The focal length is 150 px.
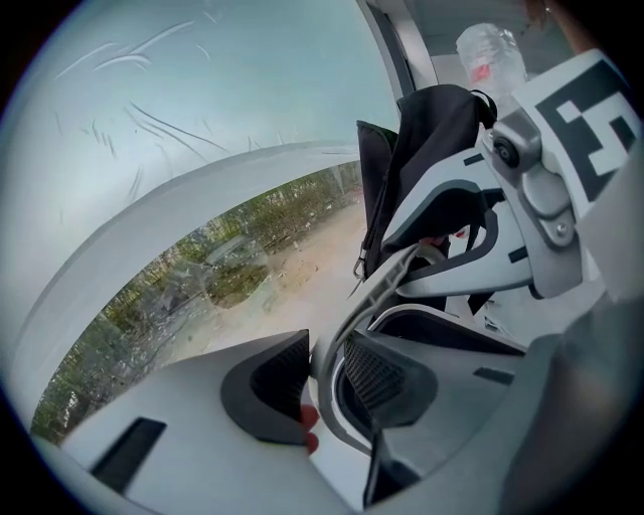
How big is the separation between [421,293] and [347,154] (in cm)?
31.3

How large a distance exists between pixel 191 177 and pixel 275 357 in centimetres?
15.7

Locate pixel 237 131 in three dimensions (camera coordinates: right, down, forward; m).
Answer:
(-0.091, -0.133, 0.122)

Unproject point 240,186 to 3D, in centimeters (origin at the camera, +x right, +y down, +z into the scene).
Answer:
(-8.8, -7.4, 14.2)

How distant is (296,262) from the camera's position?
1.084 m

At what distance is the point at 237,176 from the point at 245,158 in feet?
0.074

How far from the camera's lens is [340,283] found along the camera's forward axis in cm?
68.5

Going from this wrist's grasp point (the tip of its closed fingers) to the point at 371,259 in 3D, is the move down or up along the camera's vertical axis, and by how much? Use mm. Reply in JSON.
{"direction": "up", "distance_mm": 49}

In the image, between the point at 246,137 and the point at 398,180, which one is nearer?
the point at 246,137

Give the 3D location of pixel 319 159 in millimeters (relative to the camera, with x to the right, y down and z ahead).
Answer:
(-7, -161, 227)

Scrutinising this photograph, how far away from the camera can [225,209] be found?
135mm

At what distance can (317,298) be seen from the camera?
0.658m

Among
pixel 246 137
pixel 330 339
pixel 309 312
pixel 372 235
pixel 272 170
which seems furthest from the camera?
pixel 309 312

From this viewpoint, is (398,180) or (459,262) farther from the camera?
(398,180)

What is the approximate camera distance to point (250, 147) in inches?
5.40

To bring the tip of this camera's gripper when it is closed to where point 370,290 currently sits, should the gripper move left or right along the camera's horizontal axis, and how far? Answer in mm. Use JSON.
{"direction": "right", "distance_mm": 25}

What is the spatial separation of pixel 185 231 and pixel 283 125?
0.176m

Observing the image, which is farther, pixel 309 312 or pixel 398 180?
pixel 309 312

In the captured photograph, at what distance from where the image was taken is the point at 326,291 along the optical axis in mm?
680

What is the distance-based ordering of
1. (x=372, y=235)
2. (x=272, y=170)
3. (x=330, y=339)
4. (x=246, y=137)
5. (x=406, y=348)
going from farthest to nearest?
(x=372, y=235) → (x=272, y=170) → (x=246, y=137) → (x=330, y=339) → (x=406, y=348)

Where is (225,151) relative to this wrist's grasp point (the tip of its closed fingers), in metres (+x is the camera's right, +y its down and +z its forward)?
(-0.106, -0.159, 0.009)

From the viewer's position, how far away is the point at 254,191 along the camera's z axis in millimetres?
155

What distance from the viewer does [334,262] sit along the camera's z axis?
0.873m

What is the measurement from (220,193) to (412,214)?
17.7cm

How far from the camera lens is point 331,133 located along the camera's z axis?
9.47 inches

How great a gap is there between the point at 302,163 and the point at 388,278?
0.637ft

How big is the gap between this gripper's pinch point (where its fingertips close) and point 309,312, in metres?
0.528
